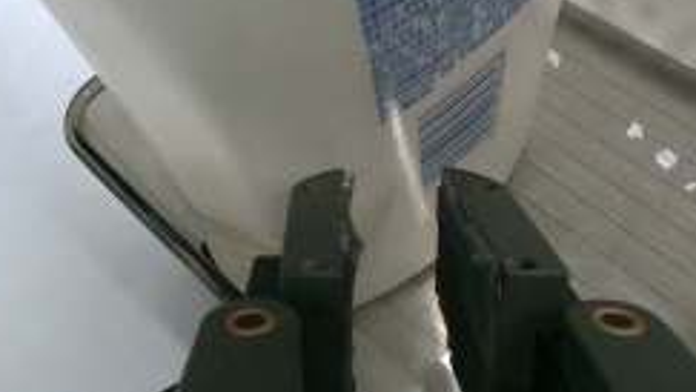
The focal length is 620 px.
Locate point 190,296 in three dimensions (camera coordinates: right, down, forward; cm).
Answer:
(-4.6, 2.9, 18.3)

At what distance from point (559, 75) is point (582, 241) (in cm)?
5.7

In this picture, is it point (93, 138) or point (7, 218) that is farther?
point (7, 218)

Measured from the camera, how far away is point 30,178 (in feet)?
0.681

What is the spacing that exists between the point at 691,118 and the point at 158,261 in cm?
16.7

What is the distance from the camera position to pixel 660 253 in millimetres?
173

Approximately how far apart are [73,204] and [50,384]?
57 mm

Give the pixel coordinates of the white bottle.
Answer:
(279,15)

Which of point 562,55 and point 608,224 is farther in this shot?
point 562,55

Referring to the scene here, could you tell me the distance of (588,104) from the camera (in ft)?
0.641

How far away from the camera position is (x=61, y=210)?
201 mm

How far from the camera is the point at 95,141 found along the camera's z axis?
0.400ft

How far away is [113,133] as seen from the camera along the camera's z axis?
0.124 meters

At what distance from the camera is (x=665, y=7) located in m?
0.188

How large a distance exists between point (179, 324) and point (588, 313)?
13.4cm

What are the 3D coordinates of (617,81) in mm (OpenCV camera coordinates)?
(85, -36, 197)

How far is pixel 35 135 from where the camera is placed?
215mm

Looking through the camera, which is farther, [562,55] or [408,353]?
[562,55]
